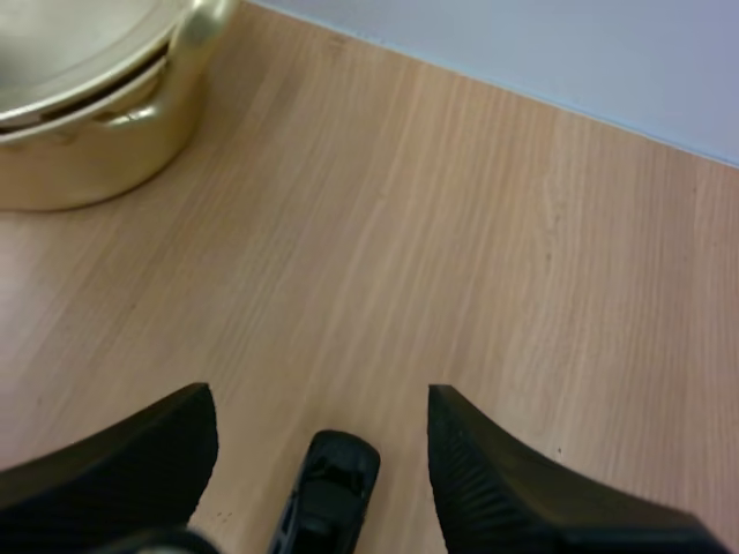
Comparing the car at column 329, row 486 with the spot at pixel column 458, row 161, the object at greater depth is the spot at pixel column 458, row 161.
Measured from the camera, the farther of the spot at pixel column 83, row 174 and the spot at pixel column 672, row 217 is the spot at pixel column 672, row 217.
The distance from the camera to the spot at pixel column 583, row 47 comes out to 218 millimetres.
